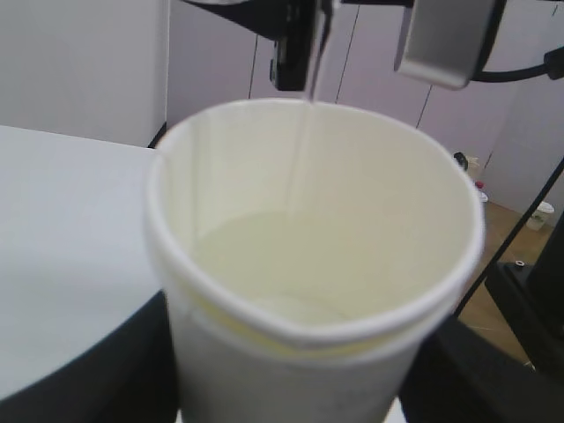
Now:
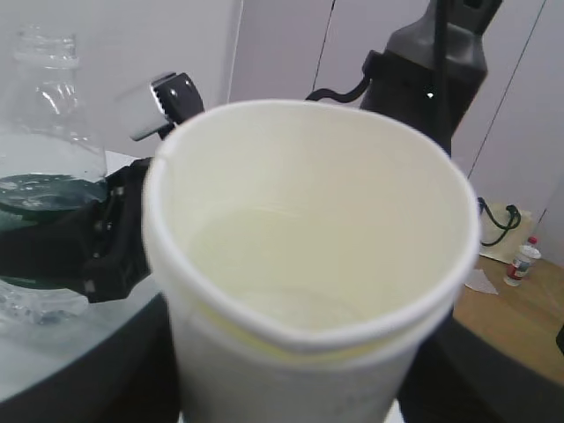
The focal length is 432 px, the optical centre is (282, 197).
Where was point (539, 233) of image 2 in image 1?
[486, 177]
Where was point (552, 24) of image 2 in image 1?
out of view
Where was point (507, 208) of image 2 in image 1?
[454, 156]
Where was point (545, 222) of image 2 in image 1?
[490, 166]
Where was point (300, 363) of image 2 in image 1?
moved
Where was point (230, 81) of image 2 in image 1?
[167, 43]
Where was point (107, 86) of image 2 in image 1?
[18, 55]
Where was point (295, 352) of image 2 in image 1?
moved
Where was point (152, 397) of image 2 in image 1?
on the gripper
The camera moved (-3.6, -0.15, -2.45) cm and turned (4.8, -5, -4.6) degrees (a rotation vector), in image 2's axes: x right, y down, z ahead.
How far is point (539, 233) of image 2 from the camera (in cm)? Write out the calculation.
Same point in image 1: (486, 177)
Lens distortion: small
Corrected for the turn = (486, 177) rotated by (-4.8, 5, 4.6) degrees = (534, 232)
Shift in x = 534 - 539 = -5 px, too small to triangulate
Depth by eye: about 221.7 cm
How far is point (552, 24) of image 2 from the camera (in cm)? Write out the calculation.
Same point in image 1: out of view, so can't triangulate
Depth by eye: about 178.1 cm
